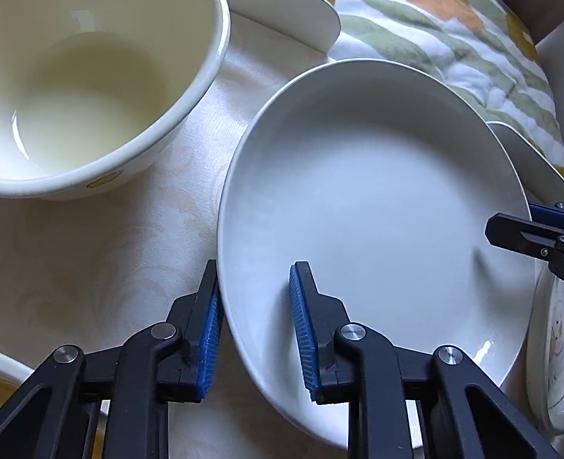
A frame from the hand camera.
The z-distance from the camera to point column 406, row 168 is 0.152m.
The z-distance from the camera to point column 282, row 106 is 0.114m.
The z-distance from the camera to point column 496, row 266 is 0.156m.
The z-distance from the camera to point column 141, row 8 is 0.099m.
